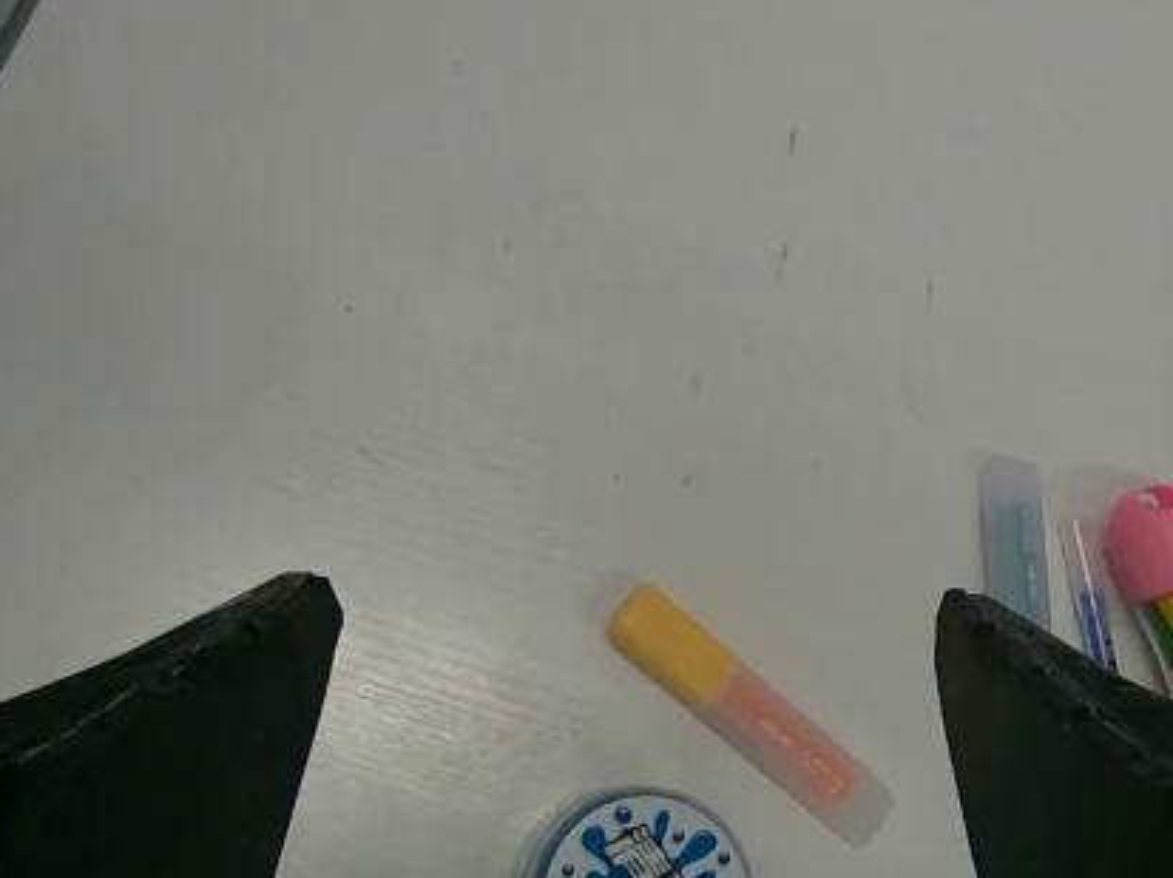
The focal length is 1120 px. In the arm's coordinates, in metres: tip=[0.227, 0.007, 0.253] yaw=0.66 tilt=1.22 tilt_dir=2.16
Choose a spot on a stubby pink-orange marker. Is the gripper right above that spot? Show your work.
Stubby pink-orange marker: at (663, 643)
Where the gripper would land: (505, 760)
Error right in the image ≈ 0.050 m
Error up in the image ≈ 0.040 m
Image right, in the arm's axes = (cos(yaw), sin(yaw)) = (cos(0.66), sin(0.66)) = (0.790, 0.613)
Image up, in the arm's axes = (-sin(yaw), cos(yaw)) = (-0.613, 0.790)
Move = error right × image right + error up × image up = 0.050 × (0.790, 0.613) + 0.040 × (-0.613, 0.790) = (0.015, 0.062) m
Goal = tip + move = (0.227, 0.007) + (0.015, 0.062) = (0.242, 0.069) m
Distance to move = √(0.015² + 0.062²) = 0.064 m
Lined up (within 0.02 m)? 0.064 ≥ 0.02, so no
